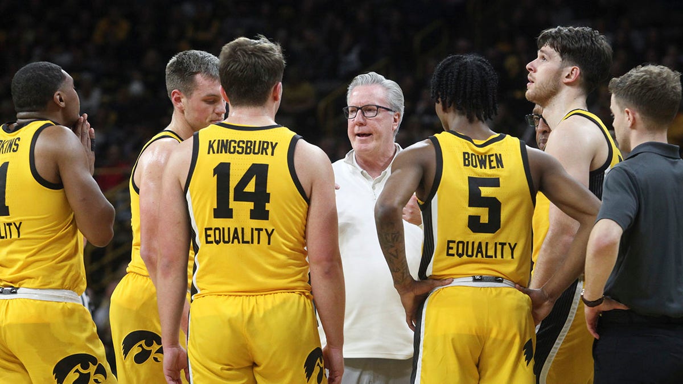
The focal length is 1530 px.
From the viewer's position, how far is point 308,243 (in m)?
7.09

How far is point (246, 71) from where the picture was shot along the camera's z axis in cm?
709

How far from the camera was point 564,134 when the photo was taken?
8500 millimetres

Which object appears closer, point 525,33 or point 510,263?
point 510,263

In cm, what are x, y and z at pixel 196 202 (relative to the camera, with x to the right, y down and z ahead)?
(-66, 5, 693)

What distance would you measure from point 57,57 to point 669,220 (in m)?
24.0

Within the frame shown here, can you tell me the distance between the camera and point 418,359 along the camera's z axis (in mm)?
7113

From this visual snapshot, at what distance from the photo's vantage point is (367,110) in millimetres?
10250

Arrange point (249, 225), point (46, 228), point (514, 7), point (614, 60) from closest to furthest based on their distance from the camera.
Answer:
point (249, 225) → point (46, 228) → point (614, 60) → point (514, 7)

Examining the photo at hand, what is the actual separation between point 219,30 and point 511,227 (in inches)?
931

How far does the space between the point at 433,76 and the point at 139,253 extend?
266 cm

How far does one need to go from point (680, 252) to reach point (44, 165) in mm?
3395

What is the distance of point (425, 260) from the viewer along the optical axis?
7.33 meters

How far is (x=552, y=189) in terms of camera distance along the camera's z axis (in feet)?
23.9

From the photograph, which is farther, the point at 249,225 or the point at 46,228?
the point at 46,228

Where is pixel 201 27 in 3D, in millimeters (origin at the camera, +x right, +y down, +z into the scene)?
(-2799, -3293, 30531)

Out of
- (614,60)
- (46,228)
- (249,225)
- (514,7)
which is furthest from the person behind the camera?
(514,7)

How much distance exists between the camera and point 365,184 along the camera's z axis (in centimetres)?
980

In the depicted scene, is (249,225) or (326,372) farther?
(326,372)

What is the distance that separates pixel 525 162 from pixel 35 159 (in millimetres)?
2712

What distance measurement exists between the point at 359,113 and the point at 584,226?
10.1 ft

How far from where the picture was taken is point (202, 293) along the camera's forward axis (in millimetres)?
6992

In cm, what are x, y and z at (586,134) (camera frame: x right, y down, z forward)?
(135, -32, 845)
